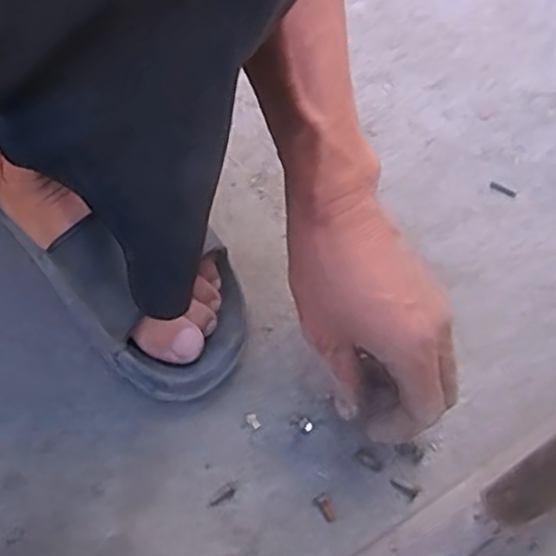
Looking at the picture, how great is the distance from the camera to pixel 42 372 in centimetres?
43.6

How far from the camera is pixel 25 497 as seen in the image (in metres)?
0.398

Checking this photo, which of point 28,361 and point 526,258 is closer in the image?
point 28,361

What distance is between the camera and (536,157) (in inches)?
22.86

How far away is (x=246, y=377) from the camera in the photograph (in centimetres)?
45.1

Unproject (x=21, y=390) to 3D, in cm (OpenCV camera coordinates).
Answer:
(-16.4, 7.2, 42.9)

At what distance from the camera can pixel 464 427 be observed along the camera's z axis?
1.470 ft

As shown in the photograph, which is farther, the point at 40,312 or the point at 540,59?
the point at 540,59

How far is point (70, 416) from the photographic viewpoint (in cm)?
42.5

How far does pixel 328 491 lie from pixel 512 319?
185 mm

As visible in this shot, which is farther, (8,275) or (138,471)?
(8,275)

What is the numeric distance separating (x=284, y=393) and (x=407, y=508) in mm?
97

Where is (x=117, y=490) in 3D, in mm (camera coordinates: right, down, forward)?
(-95, 123, 404)

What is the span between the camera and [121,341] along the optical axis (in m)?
0.426

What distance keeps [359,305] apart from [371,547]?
0.140 metres

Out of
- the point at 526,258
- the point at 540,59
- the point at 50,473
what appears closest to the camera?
the point at 50,473

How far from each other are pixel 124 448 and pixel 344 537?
137 mm

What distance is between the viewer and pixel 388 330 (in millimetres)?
366

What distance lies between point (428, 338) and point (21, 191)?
0.266 meters

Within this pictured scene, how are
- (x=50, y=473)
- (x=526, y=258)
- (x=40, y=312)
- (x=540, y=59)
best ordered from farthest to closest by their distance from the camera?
(x=540, y=59)
(x=526, y=258)
(x=40, y=312)
(x=50, y=473)

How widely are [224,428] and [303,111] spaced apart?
0.200 metres

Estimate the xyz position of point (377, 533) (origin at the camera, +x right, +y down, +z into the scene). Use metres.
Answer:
(0.054, 0.143, 0.407)

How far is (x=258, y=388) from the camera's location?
449mm
